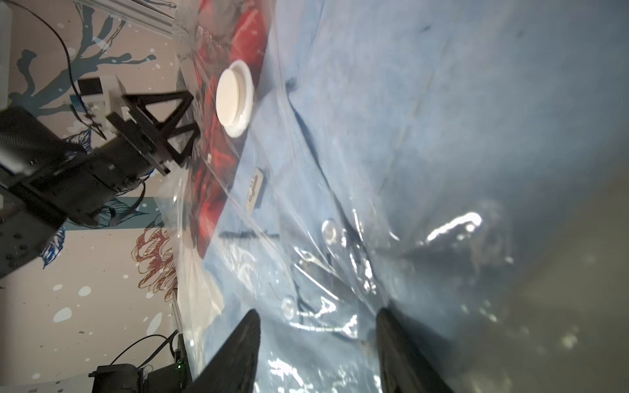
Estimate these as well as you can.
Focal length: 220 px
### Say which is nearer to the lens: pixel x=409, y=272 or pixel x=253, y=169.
pixel x=409, y=272

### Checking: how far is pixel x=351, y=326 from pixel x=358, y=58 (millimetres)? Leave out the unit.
118

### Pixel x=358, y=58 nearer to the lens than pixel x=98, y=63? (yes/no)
Yes

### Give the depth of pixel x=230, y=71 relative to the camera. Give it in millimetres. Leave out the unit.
187

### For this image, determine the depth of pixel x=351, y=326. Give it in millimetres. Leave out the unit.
111

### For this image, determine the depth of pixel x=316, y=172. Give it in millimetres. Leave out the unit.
118

